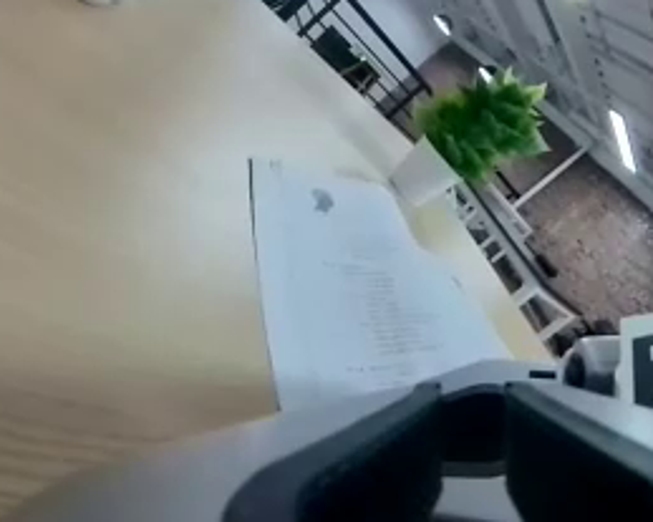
Query: The spot at pixel (598, 165) nearer to the lens than the spot at pixel (563, 13)? (yes/no)
Result: no
Query: Where along the depth axis is the spot at pixel (641, 200), counting from the camera? Answer in m.
Result: 3.36
Query: quick q: the spot at pixel (583, 250) farther from cam than the spot at pixel (225, 266)? (yes/no)
Result: yes
Query: Tell me the distance from the camera to the spot at pixel (243, 371). Answer in m.
Result: 0.20
